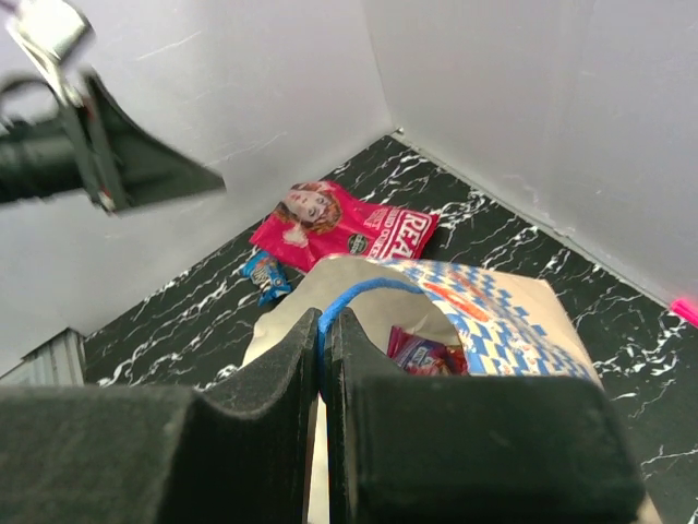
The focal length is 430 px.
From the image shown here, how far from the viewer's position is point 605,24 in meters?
0.417

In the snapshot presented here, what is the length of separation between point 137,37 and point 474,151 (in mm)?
525

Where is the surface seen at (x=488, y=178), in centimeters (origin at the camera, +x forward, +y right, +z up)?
(71.0, 22.9, 14.5)

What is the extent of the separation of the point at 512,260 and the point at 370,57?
0.453 metres

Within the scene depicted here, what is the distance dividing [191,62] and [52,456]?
27.90 inches

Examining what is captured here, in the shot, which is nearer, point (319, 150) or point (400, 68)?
point (400, 68)

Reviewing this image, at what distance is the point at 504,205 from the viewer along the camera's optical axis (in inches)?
26.84

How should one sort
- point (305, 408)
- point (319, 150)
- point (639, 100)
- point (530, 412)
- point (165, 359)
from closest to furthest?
point (530, 412)
point (305, 408)
point (639, 100)
point (165, 359)
point (319, 150)

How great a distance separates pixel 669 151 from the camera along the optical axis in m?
0.433

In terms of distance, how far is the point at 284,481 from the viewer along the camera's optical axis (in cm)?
7.3

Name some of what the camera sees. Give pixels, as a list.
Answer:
- blue cord handle (365, 288)

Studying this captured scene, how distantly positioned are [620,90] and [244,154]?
56.7 centimetres

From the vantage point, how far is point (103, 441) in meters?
0.031

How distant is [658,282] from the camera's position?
530 millimetres

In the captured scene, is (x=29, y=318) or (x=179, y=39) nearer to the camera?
(x=179, y=39)

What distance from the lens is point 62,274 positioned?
711 millimetres

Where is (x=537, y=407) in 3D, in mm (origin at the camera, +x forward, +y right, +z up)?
(33, 15, -11)

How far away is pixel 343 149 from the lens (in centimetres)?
86.2
